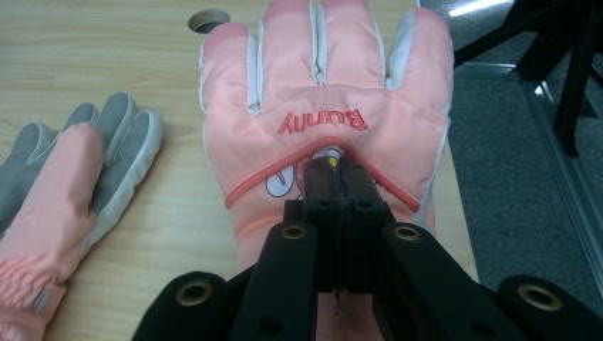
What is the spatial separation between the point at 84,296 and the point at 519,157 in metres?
1.14

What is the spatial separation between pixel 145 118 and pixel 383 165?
20.3 cm

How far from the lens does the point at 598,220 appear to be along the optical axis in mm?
859

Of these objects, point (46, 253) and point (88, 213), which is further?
point (88, 213)

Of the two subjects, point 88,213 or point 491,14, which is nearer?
point 88,213

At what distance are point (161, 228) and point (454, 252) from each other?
0.697ft

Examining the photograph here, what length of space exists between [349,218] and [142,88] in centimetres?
29.9

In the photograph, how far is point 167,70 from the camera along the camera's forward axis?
32.2cm

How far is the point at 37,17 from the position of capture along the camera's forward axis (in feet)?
1.23

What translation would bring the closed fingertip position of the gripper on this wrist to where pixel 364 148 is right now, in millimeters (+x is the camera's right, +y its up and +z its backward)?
(18, 16, -20)

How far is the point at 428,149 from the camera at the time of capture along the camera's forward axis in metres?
0.14

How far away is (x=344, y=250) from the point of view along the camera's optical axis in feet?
0.27

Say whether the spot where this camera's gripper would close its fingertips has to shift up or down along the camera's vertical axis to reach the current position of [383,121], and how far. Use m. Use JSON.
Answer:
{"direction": "up", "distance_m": 0.028}

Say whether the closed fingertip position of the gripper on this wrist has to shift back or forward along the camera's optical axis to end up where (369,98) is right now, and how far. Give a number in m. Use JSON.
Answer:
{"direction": "forward", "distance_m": 0.027}

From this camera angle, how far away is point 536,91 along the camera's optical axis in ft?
3.62

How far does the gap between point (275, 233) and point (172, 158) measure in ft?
0.71

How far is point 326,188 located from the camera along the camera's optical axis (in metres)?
0.09

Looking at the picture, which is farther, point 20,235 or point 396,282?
point 20,235

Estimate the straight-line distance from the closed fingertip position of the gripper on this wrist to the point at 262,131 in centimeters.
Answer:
4.1

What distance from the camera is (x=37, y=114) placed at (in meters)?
0.29

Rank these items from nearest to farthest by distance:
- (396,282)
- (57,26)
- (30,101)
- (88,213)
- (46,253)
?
(396,282) → (46,253) → (88,213) → (30,101) → (57,26)

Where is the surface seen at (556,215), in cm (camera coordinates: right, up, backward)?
(72.5, -12.8, -86.9)

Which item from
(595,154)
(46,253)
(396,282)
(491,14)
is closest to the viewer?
(396,282)

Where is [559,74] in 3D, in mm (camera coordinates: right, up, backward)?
(963, 356, -1142)

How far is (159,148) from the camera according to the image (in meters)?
0.27

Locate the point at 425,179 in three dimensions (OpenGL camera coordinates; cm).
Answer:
(5.4, -0.4, -13.4)

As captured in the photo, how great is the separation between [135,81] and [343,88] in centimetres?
25.9
